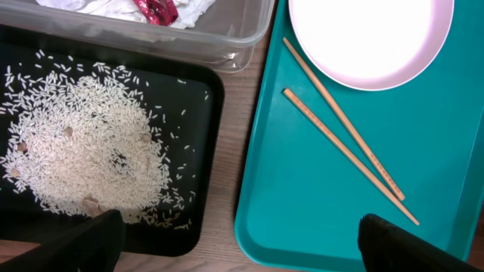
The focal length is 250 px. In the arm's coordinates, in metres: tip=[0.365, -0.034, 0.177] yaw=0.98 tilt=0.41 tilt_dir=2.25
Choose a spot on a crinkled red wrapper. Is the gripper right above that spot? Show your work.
Crinkled red wrapper: pixel (156, 12)
Where the gripper would land: (220, 155)
Offset right in the image ≈ -0.061 m
Offset up in the image ≈ 0.137 m
Image right, in the arm's axes = (cos(yaw), sin(yaw)) = (cos(0.98), sin(0.98)) = (0.557, 0.830)
Image up, in the arm's axes = (-sin(yaw), cos(yaw)) = (-0.830, 0.557)
Move = offset right * image right + offset up * image up = -0.061 * (0.557, 0.830) + 0.137 * (-0.830, 0.557) = (-0.148, 0.026) m
Target = tip + move = (0.365, -0.034) + (-0.148, 0.026) = (0.217, -0.008) m
Distance to move = sqrt((-0.148)^2 + 0.026^2) = 0.150 m
Lined up (within 0.02 m)? 0.150 >= 0.02, so no
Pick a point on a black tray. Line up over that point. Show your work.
Black tray: pixel (29, 225)
Where the gripper would land: (220, 155)
Offset right in the image ≈ -0.196 m
Offset up in the image ≈ -0.071 m
Image right, in the arm's axes = (cos(yaw), sin(yaw)) = (cos(0.98), sin(0.98)) = (0.557, 0.830)
Image up, in the arm's axes = (-sin(yaw), cos(yaw)) = (-0.830, 0.557)
Move = offset right * image right + offset up * image up = -0.196 * (0.557, 0.830) + (-0.071) * (-0.830, 0.557) = (-0.050, -0.202) m
Target = tip + move = (0.365, -0.034) + (-0.050, -0.202) = (0.315, -0.236) m
Distance to move = sqrt((-0.050)^2 + (-0.202)^2) = 0.208 m
Lined up to begin with (within 0.02 m)? 0.208 >= 0.02, so no
